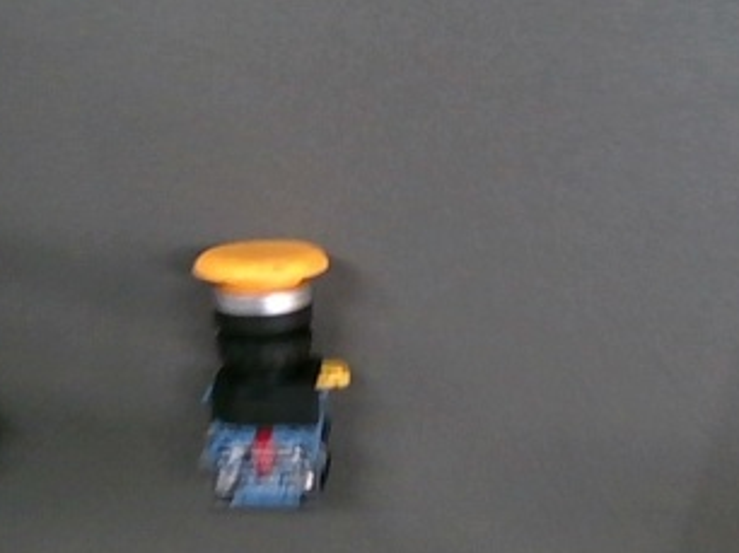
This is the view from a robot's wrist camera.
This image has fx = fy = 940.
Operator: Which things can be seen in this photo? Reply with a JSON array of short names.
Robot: ["push button switch", "grey surface"]
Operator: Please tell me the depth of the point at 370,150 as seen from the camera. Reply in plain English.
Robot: The camera is separated from the point at 370,150 by 29.0 centimetres.
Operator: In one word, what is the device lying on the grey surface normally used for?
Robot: Switching
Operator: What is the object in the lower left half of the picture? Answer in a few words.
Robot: A mushroom-head push button switch
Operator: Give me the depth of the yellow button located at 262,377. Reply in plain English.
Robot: Relative to the camera, the yellow button located at 262,377 sits at a depth of 27.7 centimetres.
